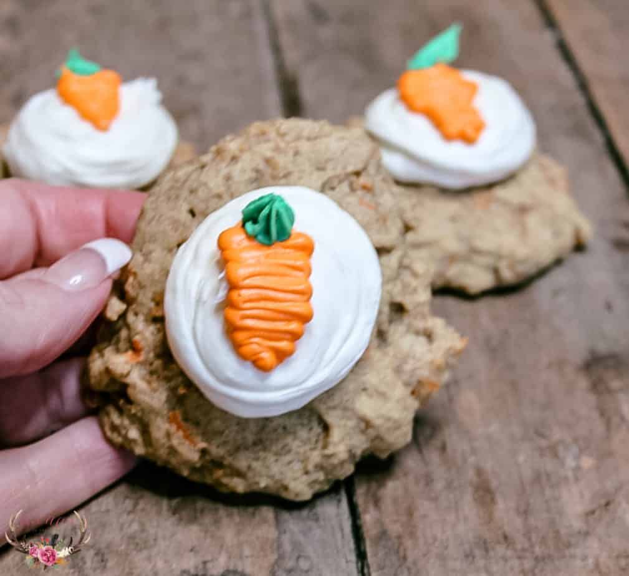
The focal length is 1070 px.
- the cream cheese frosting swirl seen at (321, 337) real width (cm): 4.1
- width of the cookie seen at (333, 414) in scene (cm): 7.4
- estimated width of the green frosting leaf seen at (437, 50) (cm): 0.7
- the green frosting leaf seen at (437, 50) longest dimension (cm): 1.8
